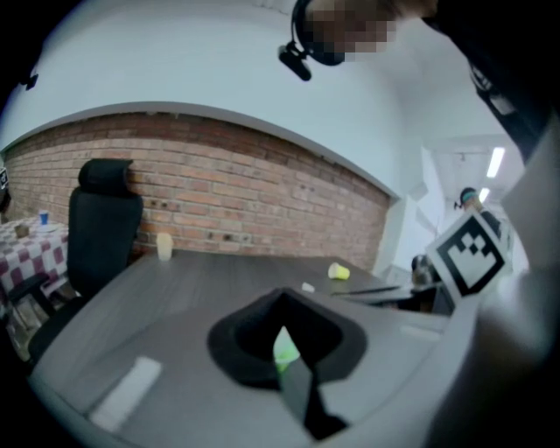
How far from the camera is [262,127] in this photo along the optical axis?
536 millimetres

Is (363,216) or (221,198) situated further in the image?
(363,216)

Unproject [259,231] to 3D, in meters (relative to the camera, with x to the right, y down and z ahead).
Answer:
(-0.113, 0.042, 0.694)

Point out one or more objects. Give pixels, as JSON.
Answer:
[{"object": "black chair", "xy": [101, 227]}, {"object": "green cup", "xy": [284, 347]}]

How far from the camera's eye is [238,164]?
1.973 ft

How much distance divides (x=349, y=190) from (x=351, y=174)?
12.1 cm

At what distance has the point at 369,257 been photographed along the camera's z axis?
115.6 centimetres

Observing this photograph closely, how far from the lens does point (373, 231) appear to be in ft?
3.638

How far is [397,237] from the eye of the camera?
1064 millimetres

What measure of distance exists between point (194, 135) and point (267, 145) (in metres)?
0.368

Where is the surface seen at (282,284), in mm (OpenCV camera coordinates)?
(5, 227, 462)

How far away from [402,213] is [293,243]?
3.901 ft

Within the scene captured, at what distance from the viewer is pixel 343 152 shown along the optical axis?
0.666m

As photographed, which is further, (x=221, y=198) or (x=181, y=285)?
(x=221, y=198)

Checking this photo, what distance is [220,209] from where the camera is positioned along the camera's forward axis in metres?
0.604

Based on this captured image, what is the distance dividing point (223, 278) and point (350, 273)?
637 millimetres

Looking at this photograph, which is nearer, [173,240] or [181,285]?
[181,285]

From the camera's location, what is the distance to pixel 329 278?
568mm
